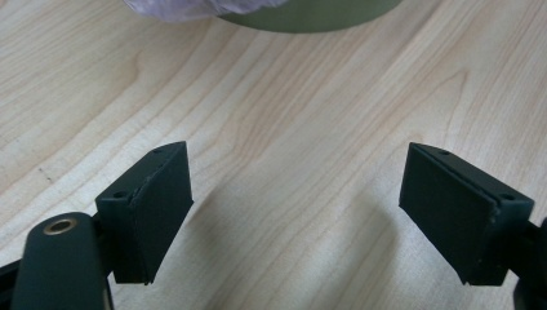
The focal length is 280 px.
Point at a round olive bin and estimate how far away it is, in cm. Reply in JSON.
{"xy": [301, 16], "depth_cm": 13.8}
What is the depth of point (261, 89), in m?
0.134
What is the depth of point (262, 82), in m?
0.136
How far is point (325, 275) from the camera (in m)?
0.099
